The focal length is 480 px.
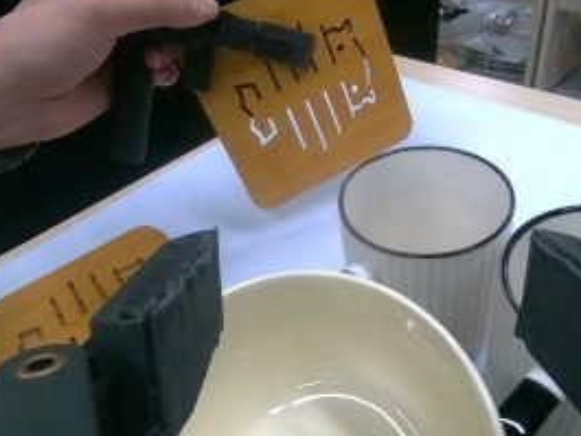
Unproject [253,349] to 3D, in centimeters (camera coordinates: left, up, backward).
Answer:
(1.3, -4.9, -17.8)

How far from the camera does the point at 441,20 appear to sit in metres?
2.187

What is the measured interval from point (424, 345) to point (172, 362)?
0.092m

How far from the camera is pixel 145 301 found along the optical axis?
7.1 centimetres

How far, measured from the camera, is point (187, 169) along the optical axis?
47.3 centimetres

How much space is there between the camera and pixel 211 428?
182 millimetres

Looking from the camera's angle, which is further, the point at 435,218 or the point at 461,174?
the point at 435,218

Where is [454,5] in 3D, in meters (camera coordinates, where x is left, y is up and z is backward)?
(-0.831, 1.071, -2.347)

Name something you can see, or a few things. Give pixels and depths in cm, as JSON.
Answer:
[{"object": "held trivet", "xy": [308, 95], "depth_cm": 34.4}, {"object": "flat trivet", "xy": [51, 292], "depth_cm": 36.1}, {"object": "bowl", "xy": [303, 391], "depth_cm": 19.1}]

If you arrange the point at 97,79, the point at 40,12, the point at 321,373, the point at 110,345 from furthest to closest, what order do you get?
the point at 97,79, the point at 40,12, the point at 321,373, the point at 110,345

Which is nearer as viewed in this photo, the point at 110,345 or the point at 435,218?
the point at 110,345

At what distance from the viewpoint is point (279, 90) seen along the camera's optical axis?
33.7cm

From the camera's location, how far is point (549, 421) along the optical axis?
0.180 meters

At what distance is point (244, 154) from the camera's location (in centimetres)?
34.7

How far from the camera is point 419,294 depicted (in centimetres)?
21.5

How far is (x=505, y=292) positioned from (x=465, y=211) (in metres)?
0.092

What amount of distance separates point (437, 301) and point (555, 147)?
26.5cm

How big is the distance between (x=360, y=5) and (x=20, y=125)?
22.5cm
